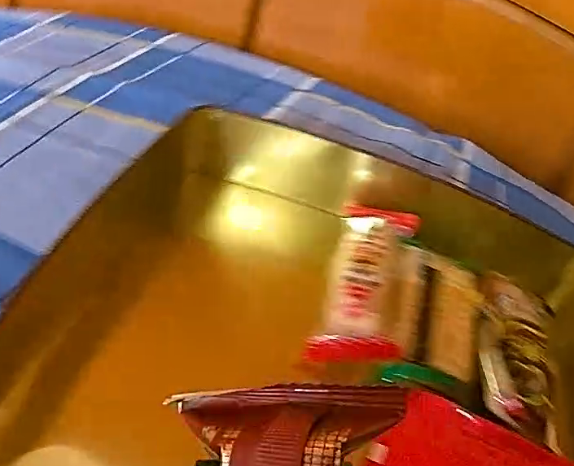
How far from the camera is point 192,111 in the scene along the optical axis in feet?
0.96

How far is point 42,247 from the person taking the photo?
26.0cm

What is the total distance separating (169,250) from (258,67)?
30.6 centimetres

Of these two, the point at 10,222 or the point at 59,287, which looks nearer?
the point at 59,287

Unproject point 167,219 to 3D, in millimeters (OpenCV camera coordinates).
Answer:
(-71, -10, 294)

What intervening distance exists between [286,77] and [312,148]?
224 millimetres

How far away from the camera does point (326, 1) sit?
0.51 m

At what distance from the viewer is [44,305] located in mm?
187

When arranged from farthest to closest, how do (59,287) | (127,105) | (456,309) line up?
(127,105) > (456,309) > (59,287)

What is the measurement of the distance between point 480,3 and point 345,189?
11.75 inches

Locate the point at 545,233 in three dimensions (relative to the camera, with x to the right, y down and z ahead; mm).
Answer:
(168, -7, 298)

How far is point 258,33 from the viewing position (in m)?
0.55

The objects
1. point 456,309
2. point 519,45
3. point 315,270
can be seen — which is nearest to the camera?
point 456,309

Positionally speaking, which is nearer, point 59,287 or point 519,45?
point 59,287

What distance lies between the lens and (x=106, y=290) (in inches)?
9.44

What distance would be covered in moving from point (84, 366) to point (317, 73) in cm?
44.2

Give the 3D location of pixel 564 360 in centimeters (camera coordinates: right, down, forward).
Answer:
(17.9, 7.3, 27.7)

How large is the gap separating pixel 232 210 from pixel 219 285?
0.216 ft

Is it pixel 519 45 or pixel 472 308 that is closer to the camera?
pixel 472 308

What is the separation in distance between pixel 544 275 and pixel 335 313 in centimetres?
17.3

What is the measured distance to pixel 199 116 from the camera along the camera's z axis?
30.0cm

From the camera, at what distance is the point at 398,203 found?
12.46 inches

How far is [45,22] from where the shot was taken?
1.800 ft
